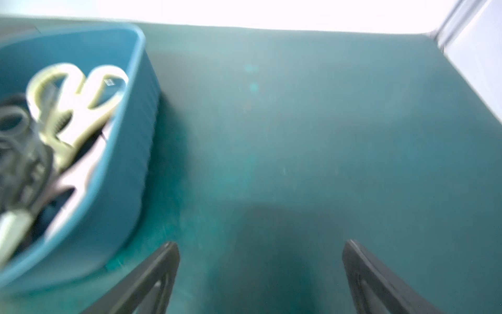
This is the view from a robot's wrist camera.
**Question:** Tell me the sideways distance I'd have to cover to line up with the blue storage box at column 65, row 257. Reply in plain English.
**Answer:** Relative to the jaws, the side-to-side position of the blue storage box at column 65, row 257 is 10.7 centimeters left.

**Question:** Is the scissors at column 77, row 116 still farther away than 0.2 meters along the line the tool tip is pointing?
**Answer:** no

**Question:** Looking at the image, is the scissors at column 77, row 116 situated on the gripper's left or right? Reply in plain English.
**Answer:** The scissors at column 77, row 116 lies to the gripper's left.

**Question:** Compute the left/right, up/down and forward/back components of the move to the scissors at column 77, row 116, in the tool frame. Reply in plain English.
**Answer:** In the end effector's own frame, reaching the scissors at column 77, row 116 takes a move of 17.9 centimeters left, 4.2 centimeters up and 11.0 centimeters forward.

